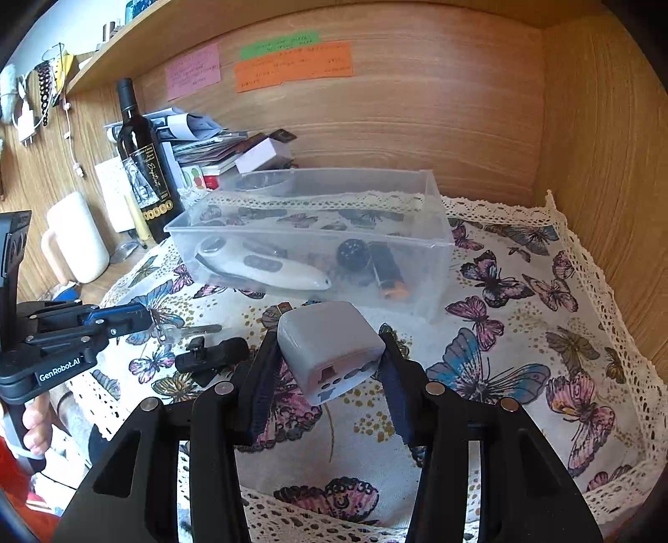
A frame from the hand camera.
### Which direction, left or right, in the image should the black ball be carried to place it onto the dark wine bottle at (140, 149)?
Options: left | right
left

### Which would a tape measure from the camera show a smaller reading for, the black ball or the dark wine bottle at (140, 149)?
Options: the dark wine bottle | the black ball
the black ball

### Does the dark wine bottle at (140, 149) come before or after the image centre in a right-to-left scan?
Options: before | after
after

